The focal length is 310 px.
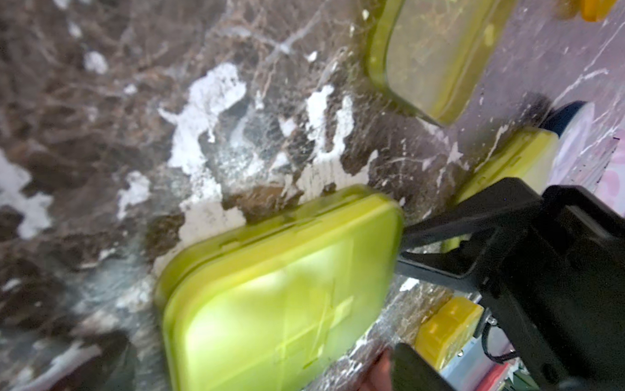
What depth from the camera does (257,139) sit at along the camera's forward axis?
3.60 inches

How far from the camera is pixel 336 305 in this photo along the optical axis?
11.8cm

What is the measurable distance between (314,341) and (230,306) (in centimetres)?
4.6

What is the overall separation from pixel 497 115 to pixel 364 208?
14.1 cm

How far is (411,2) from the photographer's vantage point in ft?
0.368

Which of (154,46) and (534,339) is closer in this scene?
(154,46)

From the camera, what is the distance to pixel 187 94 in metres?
0.071

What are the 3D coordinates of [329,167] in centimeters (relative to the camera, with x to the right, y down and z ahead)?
(0.5, -1.0, 12.0)

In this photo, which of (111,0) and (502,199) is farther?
(502,199)

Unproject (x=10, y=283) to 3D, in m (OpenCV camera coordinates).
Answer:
(-0.068, 0.019, 0.060)

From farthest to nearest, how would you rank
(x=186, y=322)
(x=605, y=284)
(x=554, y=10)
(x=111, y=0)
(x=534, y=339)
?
(x=554, y=10) > (x=534, y=339) > (x=605, y=284) > (x=186, y=322) > (x=111, y=0)

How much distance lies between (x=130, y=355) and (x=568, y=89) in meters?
0.351

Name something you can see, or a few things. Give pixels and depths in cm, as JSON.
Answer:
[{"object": "lime pillbox", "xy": [276, 314], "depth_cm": 9.6}]

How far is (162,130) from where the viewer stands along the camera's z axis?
7.1cm

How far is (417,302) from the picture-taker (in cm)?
25.9

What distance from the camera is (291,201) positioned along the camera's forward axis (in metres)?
0.113

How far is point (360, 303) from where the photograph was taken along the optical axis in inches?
5.19

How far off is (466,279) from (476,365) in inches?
20.10
